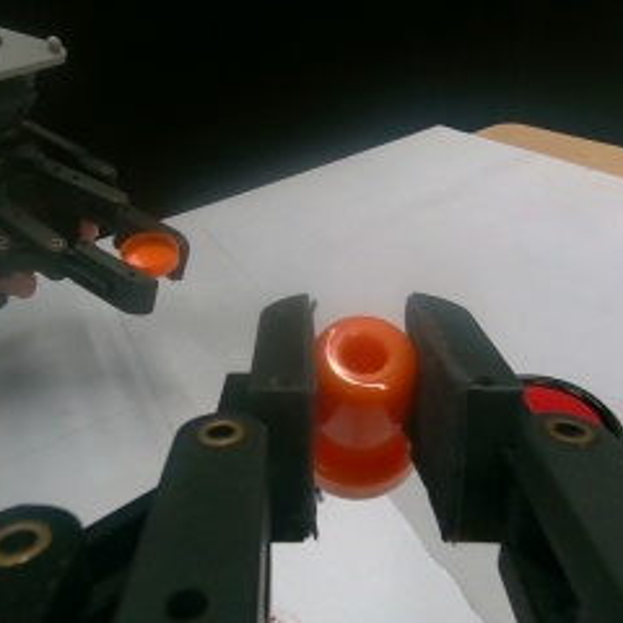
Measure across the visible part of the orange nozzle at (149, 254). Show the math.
Actual size ≈ 2.6 cm
Edge pixels: (120, 254), (177, 254)
Size in the image = 177 − 120 = 57 px
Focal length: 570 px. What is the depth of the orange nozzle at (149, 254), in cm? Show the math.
Depth = focal length × actual size / size in the image = 570 × 2.6 / 57 = 26.0 cm
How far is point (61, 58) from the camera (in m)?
0.250
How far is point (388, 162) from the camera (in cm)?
55.5
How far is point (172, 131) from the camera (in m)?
0.738
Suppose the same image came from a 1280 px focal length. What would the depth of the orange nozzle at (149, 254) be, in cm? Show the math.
Depth = focal length × actual size / size in the image = 1280 × 2.6 / 57 = 58.4 cm
